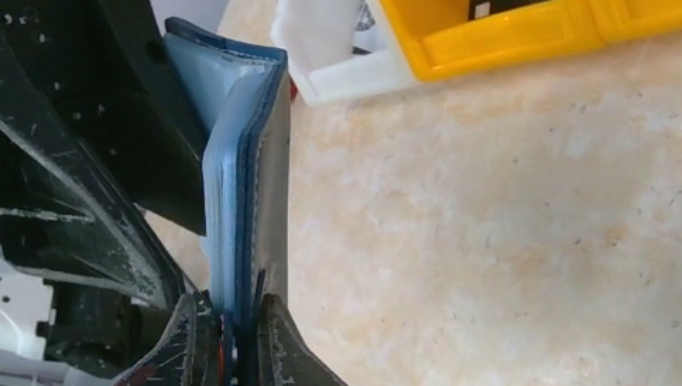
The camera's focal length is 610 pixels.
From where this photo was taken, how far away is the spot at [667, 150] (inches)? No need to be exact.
Its depth is about 12 inches.
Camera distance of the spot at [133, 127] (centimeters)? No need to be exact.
Somewhere near 21 centimeters.
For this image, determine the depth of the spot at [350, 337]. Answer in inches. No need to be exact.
I'd say 17 inches.
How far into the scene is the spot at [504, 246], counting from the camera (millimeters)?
Depth: 359 millimeters.
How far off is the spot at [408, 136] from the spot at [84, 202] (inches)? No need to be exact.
That's roughly 12 inches.
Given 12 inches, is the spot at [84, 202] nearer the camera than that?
yes
